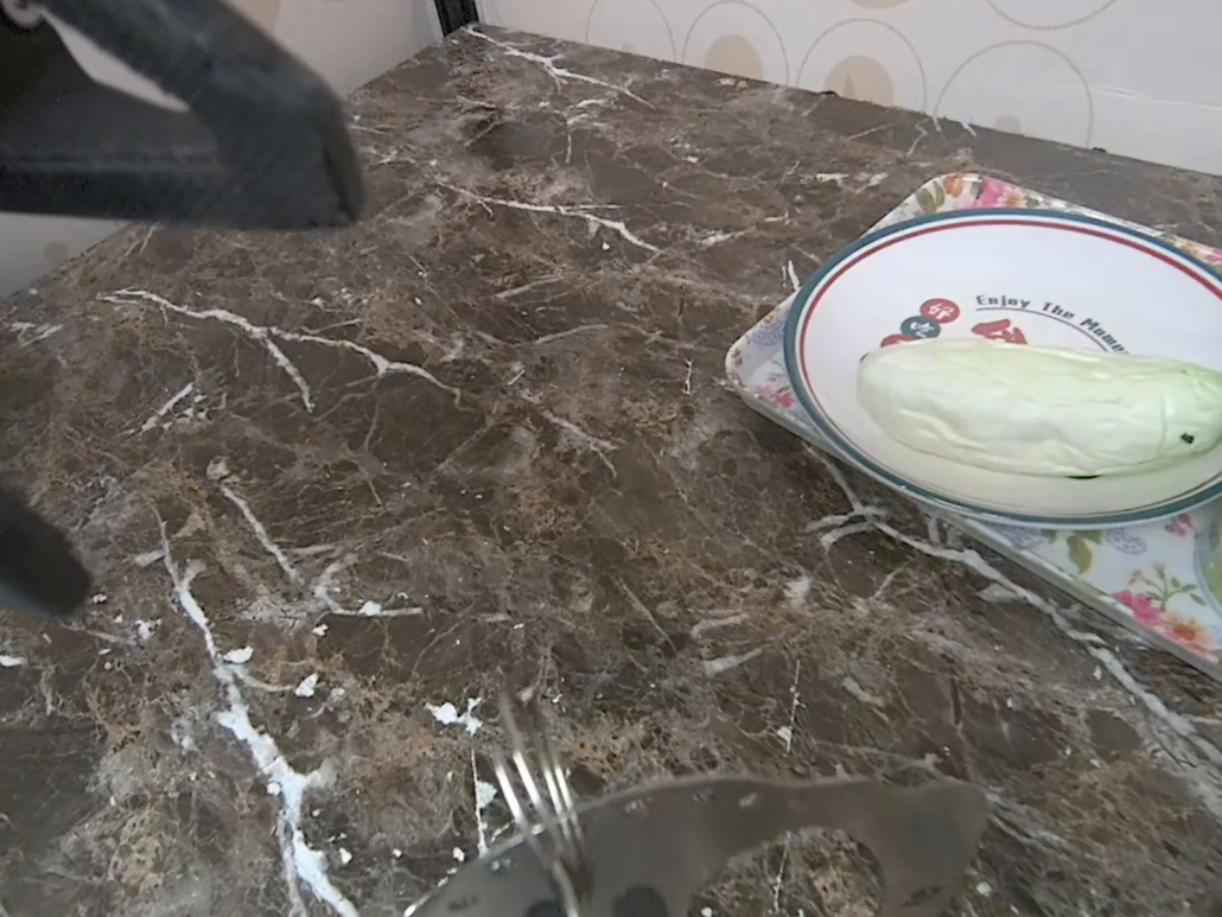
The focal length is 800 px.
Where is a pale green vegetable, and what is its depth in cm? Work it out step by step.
Pixel: (995, 405)
Edge pixels: (1040, 473), (1052, 348)
Apparent size = sqrt((1052 - 1040)^2 + (473 - 348)^2) = 126 px
Physical size ≈ 4.6 cm
Depth = focal length * physical size / apparent size = 800 * 4.6 / 126 = 29.2 cm
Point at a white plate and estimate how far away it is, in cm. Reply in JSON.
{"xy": [1019, 276], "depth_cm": 40.0}
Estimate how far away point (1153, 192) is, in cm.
44.8
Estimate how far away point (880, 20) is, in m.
0.563
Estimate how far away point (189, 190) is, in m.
0.093
